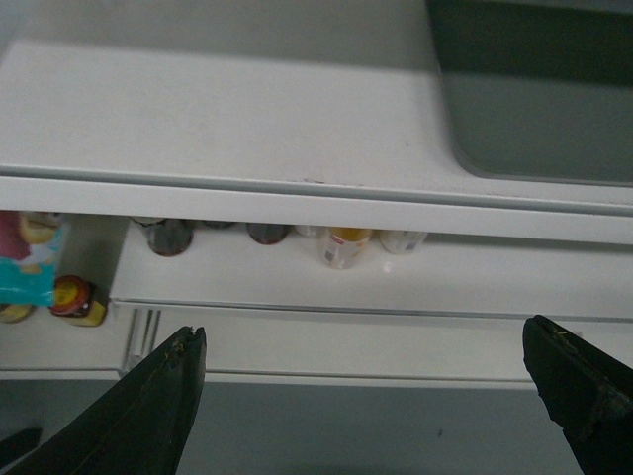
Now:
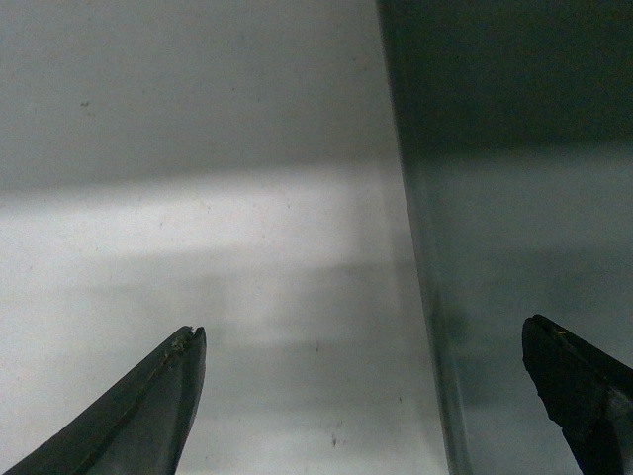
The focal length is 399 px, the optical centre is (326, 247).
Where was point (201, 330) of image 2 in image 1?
on the gripper
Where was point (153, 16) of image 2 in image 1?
[347, 24]
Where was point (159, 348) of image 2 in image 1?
on the gripper
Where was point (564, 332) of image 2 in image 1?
on the gripper
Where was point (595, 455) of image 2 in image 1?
on the gripper
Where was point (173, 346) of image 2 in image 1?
on the gripper
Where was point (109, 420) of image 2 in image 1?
on the gripper
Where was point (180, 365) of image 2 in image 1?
on the gripper
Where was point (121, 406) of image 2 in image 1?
on the gripper
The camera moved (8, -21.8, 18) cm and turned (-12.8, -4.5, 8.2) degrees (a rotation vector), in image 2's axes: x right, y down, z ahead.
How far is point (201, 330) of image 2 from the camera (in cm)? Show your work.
In image 1: it moves with the camera, so can't triangulate
Estimated depth ≈ 10.3 cm
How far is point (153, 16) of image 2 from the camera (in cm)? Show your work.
In image 1: (347, 24)
Lens distortion: small
With the camera's turn undone = (347, 24) rotated by (12.8, 4.5, -8.2) degrees = (340, -117)
Shift in x = 340 - 153 = 187 px
Pixels from centre = 340 - 326 = 14 px
Depth = (focal length * move right - pixels from centre * move ahead) / shift = (399 * 8 - 14 * 18) / 187 = (3192 - 252) / 187 = 2940 / 187 = 15.7 cm
